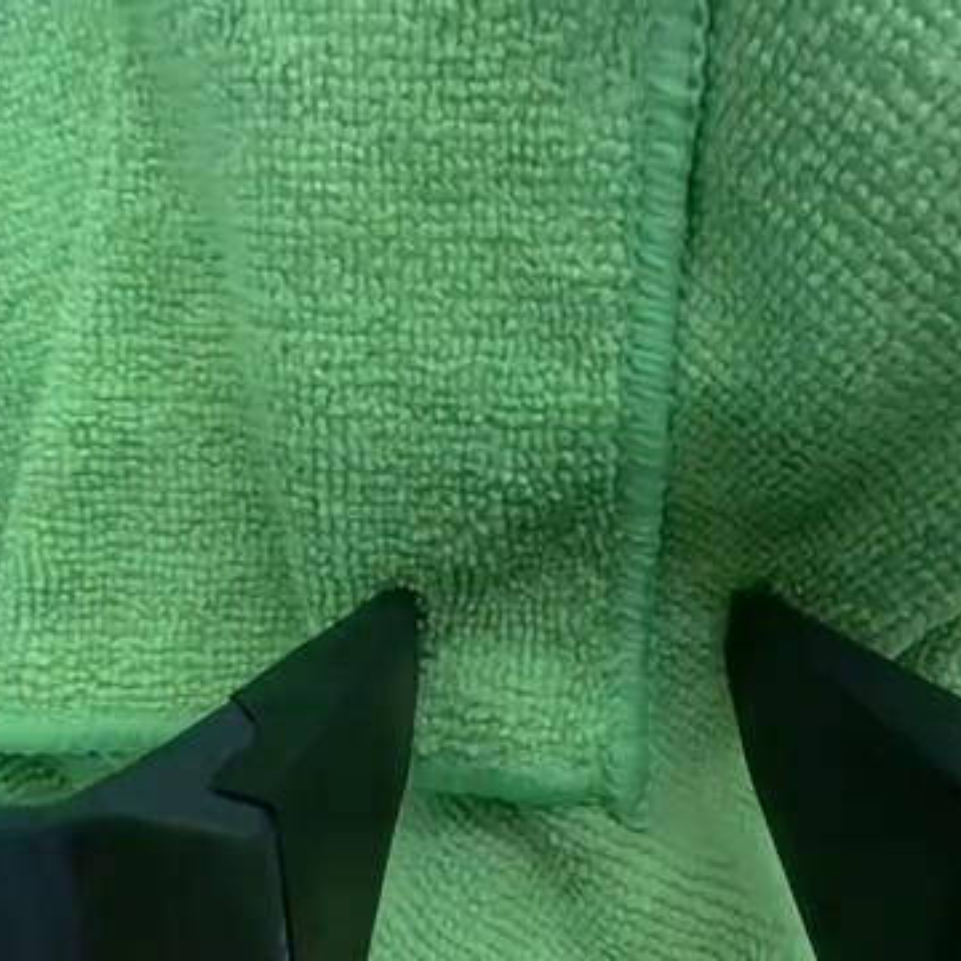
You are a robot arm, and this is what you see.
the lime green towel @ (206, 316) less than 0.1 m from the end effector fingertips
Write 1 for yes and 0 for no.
1
